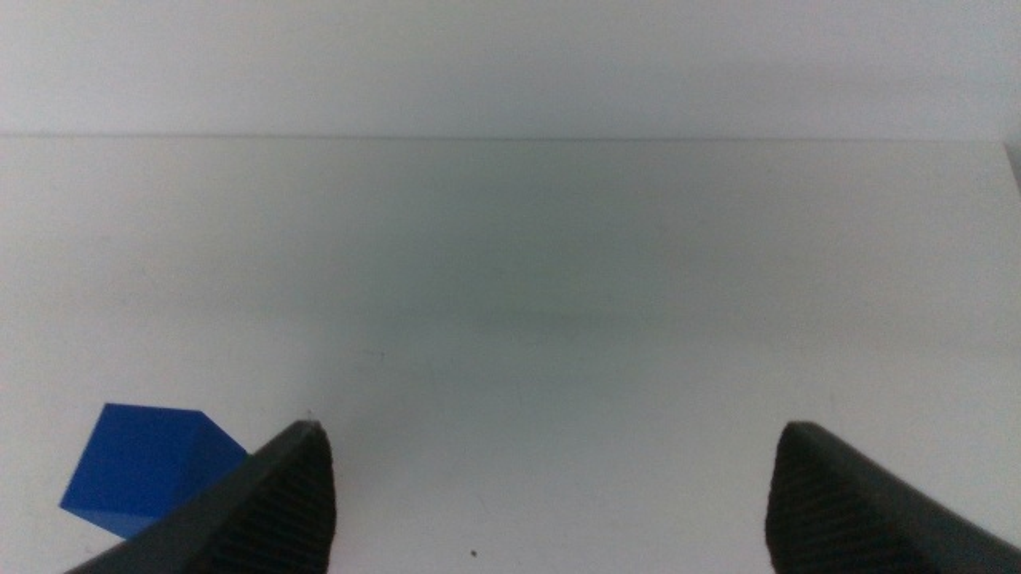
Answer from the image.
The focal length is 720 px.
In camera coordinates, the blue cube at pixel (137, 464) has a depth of 321 millimeters.
